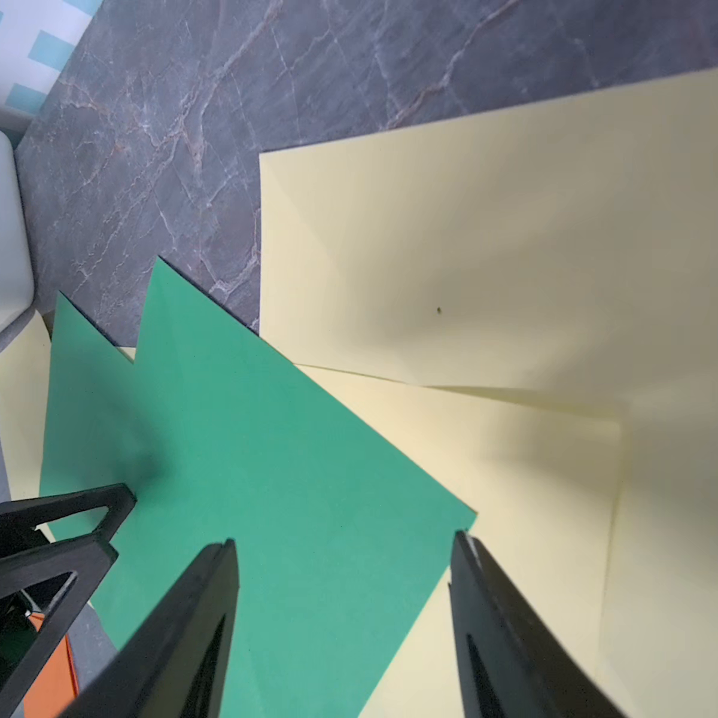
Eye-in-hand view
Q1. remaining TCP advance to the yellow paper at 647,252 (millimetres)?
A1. 32 millimetres

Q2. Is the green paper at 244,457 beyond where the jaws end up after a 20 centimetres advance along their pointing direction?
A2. no

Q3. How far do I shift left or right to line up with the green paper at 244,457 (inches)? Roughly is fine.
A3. 2 inches to the left

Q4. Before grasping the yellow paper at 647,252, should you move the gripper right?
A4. yes

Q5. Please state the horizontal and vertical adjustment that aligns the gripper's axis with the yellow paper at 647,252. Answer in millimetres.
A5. 72 millimetres to the right, 64 millimetres up

